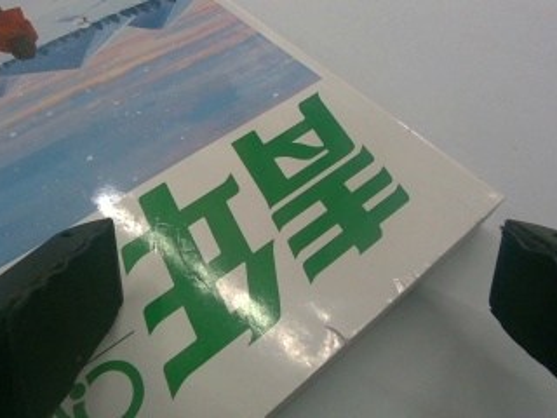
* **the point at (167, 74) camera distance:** 14 cm
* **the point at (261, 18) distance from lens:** 19 cm
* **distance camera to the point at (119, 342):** 8 cm
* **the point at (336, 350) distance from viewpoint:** 9 cm
